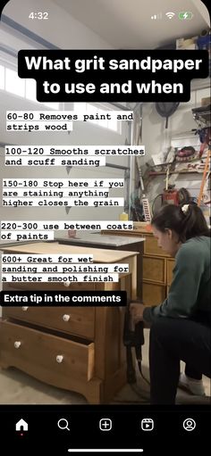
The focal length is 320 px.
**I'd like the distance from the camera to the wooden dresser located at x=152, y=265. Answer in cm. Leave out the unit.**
208

